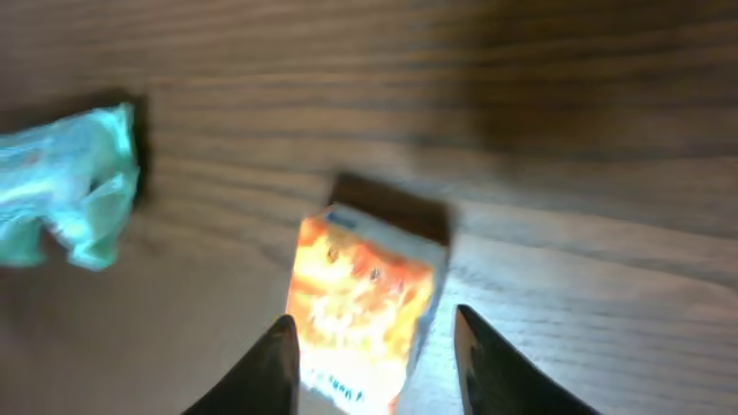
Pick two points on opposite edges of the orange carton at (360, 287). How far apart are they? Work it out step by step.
Real size ≈ 6.8 cm
Endpoints: (323, 393), (383, 223)
Size in pixels = √((383 - 323)² + (393 - 223)²) = 180 px
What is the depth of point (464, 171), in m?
0.14
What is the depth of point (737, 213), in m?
0.11
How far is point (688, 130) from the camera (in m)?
0.11
